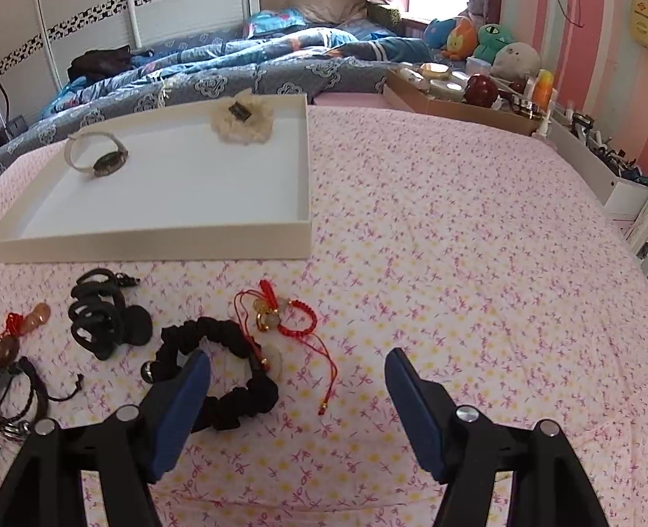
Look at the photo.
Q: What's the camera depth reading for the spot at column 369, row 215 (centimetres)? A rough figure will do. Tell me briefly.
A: About 24 cm from the camera.
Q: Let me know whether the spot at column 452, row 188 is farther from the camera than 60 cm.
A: no
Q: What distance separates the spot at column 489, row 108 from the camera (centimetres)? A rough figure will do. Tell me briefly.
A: 50 cm or so.
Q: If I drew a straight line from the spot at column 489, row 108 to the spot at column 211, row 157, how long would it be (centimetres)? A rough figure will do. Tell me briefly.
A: Estimated: 53 cm.
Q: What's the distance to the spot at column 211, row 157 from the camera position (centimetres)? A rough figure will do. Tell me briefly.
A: Close to 30 cm.
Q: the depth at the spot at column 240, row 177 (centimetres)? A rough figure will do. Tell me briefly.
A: Approximately 27 cm.
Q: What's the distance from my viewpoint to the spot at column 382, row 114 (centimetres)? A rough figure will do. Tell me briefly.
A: Looks like 38 cm.
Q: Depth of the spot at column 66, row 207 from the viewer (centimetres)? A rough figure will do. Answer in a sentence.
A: I'd say 25 cm.
